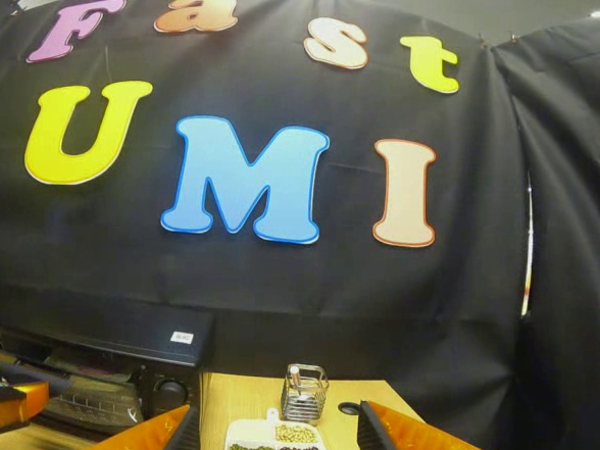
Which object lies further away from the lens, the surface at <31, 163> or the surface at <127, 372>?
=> The surface at <31, 163>
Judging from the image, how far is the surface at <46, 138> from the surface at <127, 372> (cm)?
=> 66.7 centimeters
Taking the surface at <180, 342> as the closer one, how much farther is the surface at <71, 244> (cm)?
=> 19.1 centimeters
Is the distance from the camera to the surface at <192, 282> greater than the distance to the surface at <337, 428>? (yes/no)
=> Yes
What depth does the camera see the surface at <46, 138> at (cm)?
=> 58.8 centimeters
